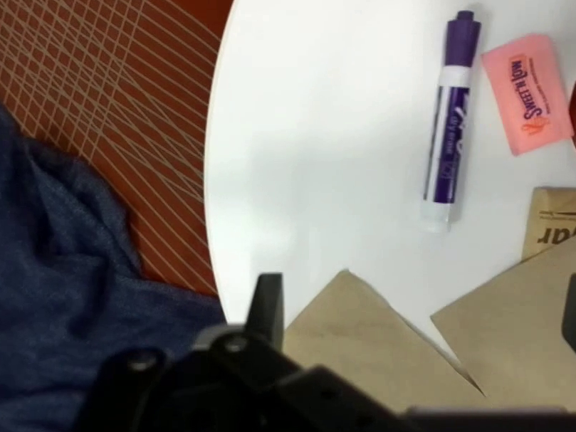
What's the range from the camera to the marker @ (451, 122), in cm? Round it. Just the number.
30
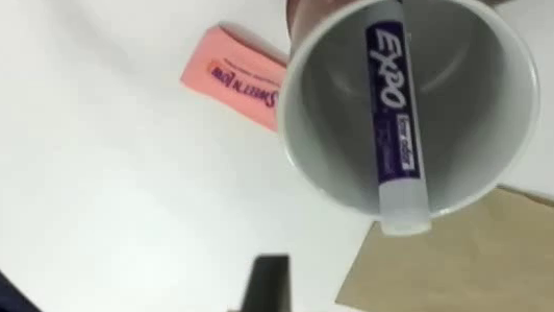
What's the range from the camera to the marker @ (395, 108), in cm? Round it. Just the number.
29
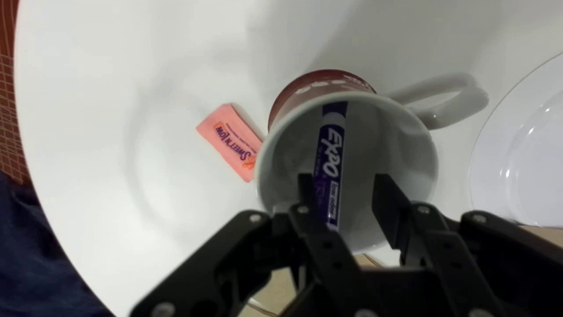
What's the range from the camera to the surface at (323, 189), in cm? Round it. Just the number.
18
